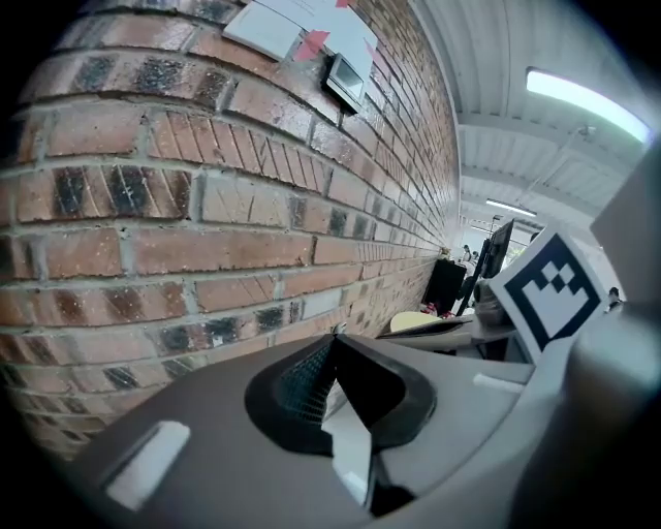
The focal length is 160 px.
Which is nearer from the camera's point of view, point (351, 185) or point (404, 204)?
point (351, 185)

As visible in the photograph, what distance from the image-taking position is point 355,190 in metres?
0.298

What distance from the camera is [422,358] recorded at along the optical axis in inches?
2.61

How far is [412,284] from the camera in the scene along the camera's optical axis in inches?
41.96

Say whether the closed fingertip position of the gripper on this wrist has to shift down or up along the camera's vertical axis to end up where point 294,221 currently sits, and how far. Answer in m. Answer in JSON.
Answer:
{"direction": "up", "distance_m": 0.115}

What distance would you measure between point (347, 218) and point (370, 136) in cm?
18.8

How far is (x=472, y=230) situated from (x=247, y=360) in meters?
5.336

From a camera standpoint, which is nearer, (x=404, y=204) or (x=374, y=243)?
(x=374, y=243)

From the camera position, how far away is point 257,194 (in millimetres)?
174

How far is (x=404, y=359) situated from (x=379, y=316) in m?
0.693

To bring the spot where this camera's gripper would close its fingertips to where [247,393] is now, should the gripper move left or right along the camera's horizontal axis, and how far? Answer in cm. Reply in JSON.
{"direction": "left", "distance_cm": 4.1}

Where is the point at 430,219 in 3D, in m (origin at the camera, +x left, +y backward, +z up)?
(-0.627, -0.875, 0.274)

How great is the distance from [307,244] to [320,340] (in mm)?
183

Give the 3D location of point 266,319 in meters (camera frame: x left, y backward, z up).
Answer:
(0.109, -0.245, -0.097)

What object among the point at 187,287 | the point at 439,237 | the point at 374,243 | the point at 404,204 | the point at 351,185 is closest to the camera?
the point at 187,287

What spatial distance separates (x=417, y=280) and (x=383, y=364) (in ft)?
4.311

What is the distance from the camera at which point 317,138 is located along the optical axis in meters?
0.199

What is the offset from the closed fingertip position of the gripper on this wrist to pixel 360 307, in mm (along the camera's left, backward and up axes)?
(-92, -395, -96)

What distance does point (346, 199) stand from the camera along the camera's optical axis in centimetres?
28.8

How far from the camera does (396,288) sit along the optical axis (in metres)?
0.745

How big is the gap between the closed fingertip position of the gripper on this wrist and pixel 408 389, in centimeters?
6.6

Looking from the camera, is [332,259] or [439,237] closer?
[332,259]

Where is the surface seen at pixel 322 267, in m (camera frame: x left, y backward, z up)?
(0.016, -0.303, -0.009)

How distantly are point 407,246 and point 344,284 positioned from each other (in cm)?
44.2

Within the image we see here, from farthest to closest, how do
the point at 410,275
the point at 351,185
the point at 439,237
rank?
the point at 439,237 → the point at 410,275 → the point at 351,185

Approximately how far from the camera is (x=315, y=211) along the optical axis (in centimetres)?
24.6

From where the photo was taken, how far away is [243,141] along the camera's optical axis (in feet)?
0.448
